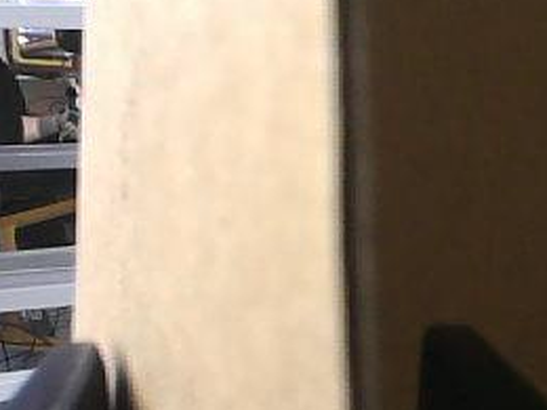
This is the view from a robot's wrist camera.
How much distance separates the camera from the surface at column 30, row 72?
321.3 cm
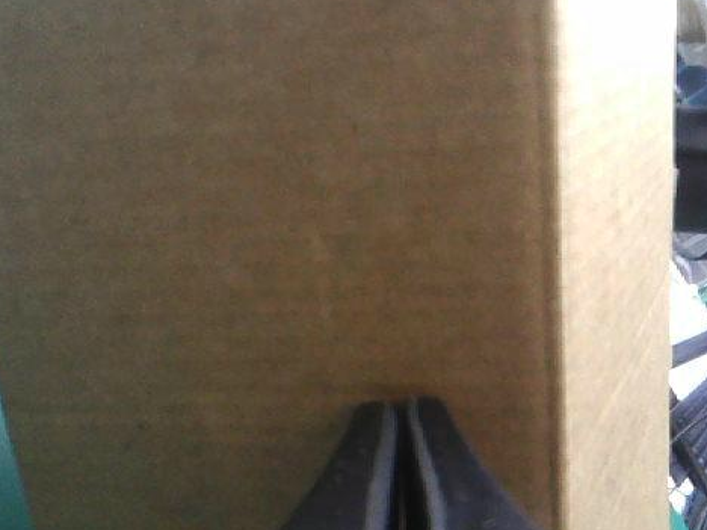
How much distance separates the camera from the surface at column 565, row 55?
10.3 cm
